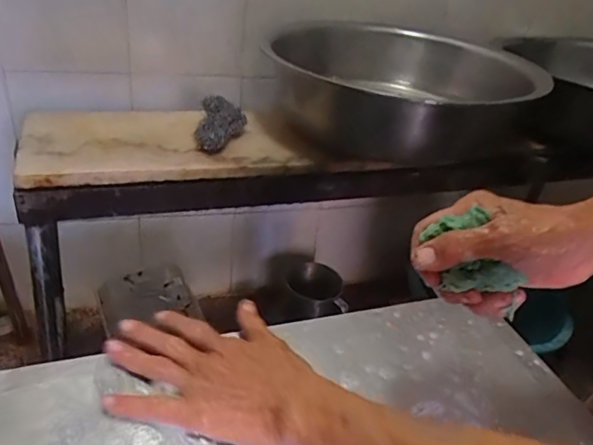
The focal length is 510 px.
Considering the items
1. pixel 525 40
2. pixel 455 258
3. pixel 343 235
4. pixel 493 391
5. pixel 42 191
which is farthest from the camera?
pixel 343 235

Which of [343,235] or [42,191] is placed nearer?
[42,191]

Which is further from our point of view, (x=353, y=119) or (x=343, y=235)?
(x=343, y=235)

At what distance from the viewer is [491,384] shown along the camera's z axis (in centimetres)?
44.3

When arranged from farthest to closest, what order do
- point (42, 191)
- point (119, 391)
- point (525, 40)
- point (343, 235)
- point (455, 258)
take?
point (343, 235) > point (525, 40) > point (42, 191) > point (119, 391) > point (455, 258)

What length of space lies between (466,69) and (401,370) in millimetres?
581

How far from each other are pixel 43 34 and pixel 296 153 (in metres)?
0.382

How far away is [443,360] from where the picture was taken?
0.459m

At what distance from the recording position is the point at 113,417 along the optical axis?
36.8cm

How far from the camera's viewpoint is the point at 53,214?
1.947 feet

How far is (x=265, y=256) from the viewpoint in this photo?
120.7 cm

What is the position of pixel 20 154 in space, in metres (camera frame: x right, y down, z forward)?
(-0.317, -0.078, 0.587)

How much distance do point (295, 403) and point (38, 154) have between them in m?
0.441

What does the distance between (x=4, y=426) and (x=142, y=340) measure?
108 mm

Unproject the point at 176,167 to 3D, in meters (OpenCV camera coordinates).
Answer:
(-0.148, -0.067, 0.629)

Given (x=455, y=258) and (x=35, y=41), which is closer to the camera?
(x=455, y=258)

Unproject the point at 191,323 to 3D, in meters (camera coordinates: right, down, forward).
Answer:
(-0.089, 0.086, 0.434)

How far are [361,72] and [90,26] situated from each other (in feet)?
1.429

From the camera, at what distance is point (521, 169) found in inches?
33.75

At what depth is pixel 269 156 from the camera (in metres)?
0.693

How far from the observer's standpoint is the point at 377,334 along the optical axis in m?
0.476

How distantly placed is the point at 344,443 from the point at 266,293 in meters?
0.887

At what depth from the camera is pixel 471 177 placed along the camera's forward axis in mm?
836
